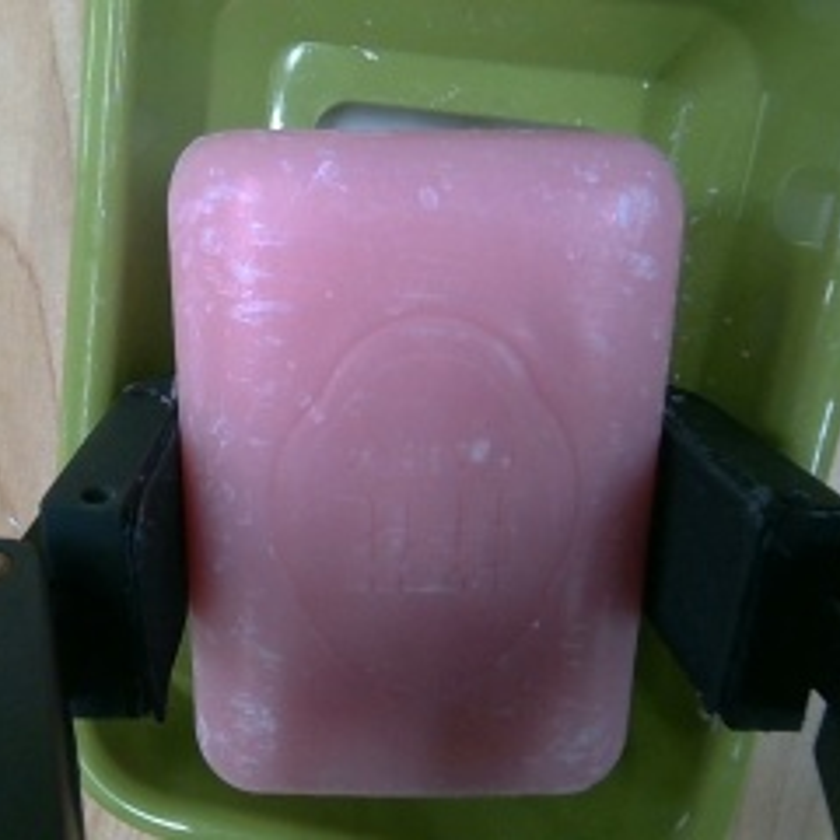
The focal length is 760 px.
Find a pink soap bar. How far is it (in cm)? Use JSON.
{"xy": [425, 274], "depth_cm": 6.5}
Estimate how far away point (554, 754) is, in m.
0.08
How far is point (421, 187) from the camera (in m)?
0.06
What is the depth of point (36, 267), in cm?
13.1
